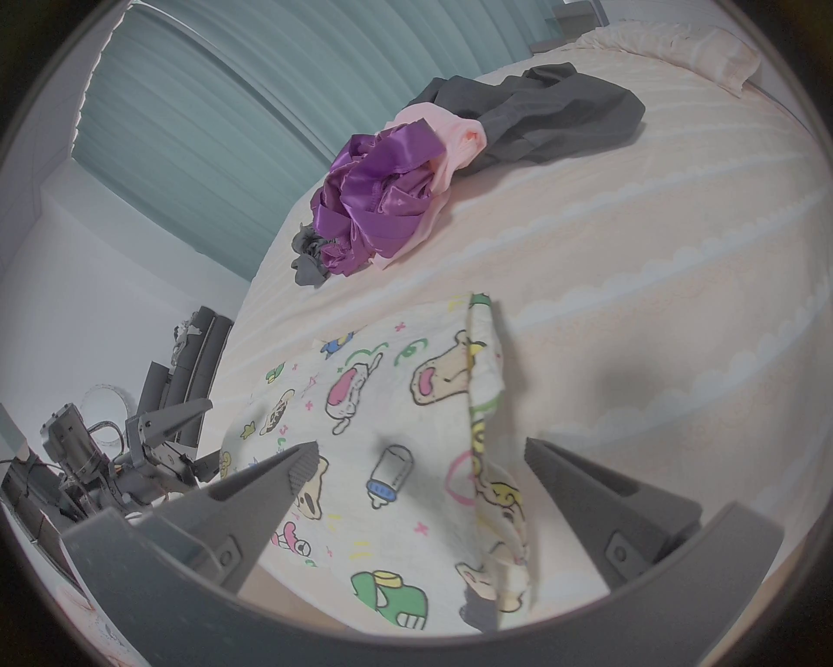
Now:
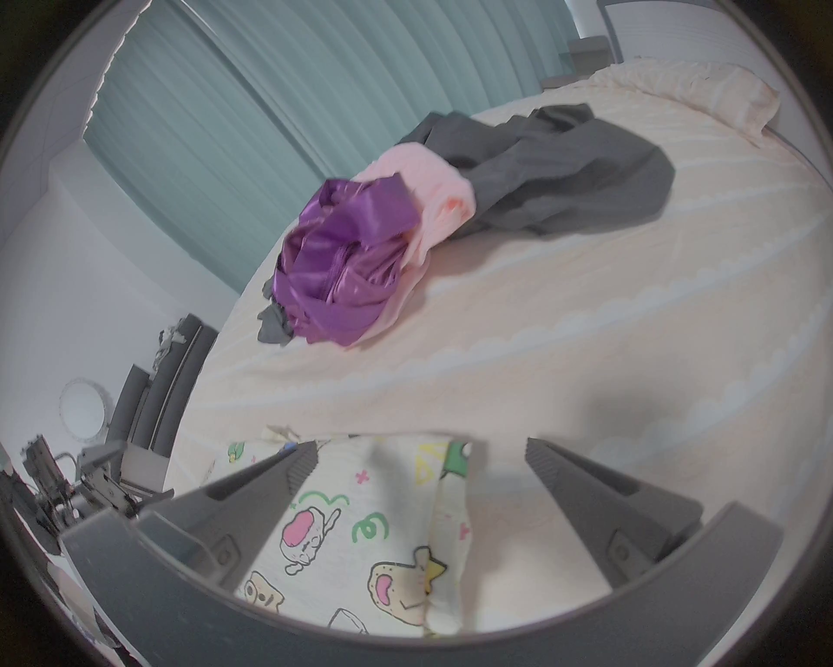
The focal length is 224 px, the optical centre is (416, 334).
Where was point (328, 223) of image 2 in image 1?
[366, 160]
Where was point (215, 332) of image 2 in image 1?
[230, 320]
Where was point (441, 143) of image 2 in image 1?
[448, 101]
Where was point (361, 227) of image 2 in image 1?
[398, 156]
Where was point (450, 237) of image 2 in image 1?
[468, 168]
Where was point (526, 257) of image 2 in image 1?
[529, 177]
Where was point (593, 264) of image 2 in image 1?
[582, 174]
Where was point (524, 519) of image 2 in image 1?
[563, 339]
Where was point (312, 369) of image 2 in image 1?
[353, 292]
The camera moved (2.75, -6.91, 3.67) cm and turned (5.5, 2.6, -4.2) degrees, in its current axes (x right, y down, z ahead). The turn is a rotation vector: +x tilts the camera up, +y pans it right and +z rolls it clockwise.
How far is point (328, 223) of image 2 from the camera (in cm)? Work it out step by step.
In image 1: (366, 160)
Lens distortion: too large to triangulate
Depth ~ 15.8 cm
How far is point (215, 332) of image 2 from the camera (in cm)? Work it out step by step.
In image 1: (230, 320)
Lens distortion: too large to triangulate
Depth ~ 164.6 cm
